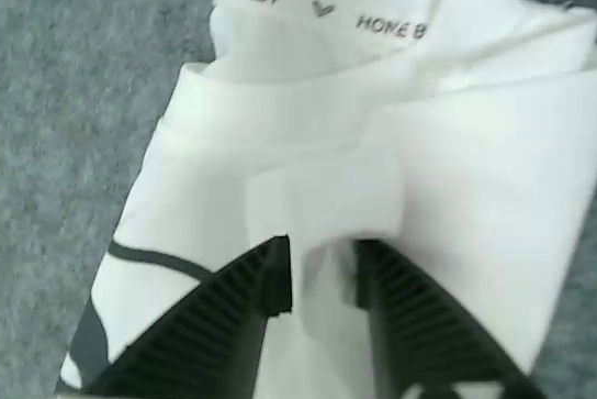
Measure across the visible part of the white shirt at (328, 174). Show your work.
Actual size ≈ 11.7 cm
Edges: (163, 119), (570, 256)
Apparent size = √((570 - 163)² + (256 - 119)²) = 429 px
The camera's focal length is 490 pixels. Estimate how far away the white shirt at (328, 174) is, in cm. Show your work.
Depth = focal length × actual size / apparent size = 490 × 11.7 / 429 = 13.4 cm
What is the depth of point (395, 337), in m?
0.094
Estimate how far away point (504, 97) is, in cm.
12.2
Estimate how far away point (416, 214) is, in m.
0.131
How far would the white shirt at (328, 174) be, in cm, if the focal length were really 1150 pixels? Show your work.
Depth = focal length × actual size / apparent size = 1150 × 11.7 / 429 = 31.4 cm
